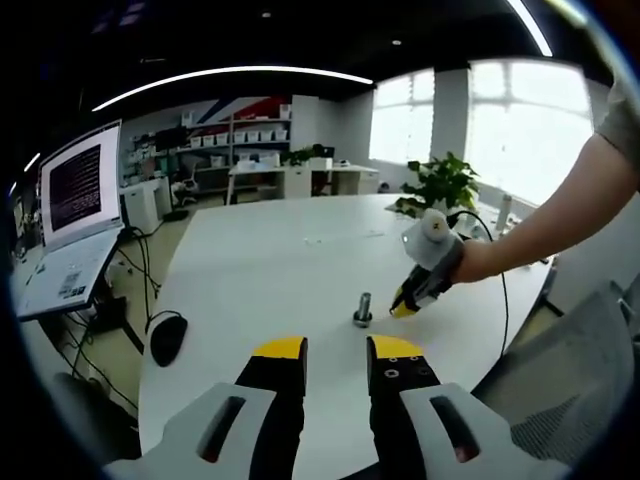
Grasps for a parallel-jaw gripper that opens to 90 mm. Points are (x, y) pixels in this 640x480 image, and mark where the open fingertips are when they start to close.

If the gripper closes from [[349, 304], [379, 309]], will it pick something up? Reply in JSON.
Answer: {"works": true}

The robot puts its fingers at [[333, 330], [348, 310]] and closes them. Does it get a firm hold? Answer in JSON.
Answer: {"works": false, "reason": "misses"}

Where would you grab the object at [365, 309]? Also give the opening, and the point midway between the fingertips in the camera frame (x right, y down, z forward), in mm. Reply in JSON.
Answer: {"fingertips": [[346, 307], [380, 311]], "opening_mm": 61, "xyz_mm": [53, 113, 356]}

